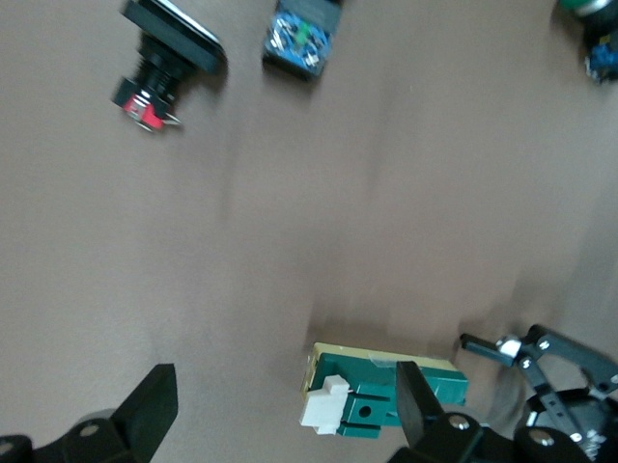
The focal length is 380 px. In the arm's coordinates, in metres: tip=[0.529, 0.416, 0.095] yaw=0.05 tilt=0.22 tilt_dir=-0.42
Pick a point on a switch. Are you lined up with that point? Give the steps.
Switch: pixel (386, 392)
Where the gripper would land: (266, 287)
Offset right in the picture ≈ 0.073 m
Offset up in the picture ≈ -0.063 m
Picture right, in the arm's axes = (cos(yaw), sin(yaw)) = (cos(0.05), sin(0.05)) = (0.999, 0.050)
Picture up, in the arm's axes = (-sin(yaw), cos(yaw)) = (-0.050, 0.999)
Move = offset right * picture right + offset up * picture up = 0.073 * (0.999, 0.050) + (-0.063) * (-0.050, 0.999) = (0.076, -0.059) m
Goal = tip + move = (0.529, 0.416) + (0.076, -0.059) = (0.605, 0.357) m
Distance to move = sqrt(0.076^2 + (-0.059)^2) = 0.096 m
Lined up (within 0.02 m)? 0.096 >= 0.02, so no
